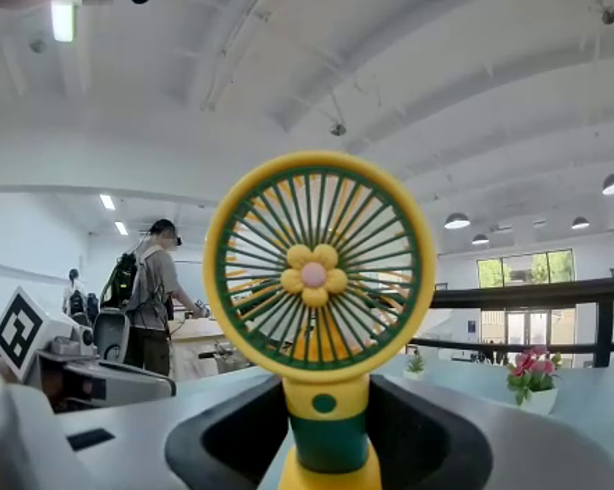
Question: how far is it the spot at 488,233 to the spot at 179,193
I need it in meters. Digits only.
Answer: 7.07

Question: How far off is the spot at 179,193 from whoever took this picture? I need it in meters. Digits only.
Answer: 2.25

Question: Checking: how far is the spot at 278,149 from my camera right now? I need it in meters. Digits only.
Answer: 3.05

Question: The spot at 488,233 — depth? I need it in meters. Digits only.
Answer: 4.76

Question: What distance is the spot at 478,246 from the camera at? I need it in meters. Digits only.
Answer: 5.02

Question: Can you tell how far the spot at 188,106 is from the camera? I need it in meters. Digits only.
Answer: 2.29

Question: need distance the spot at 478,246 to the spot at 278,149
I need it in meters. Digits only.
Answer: 5.97

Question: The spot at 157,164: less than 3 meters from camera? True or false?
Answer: True

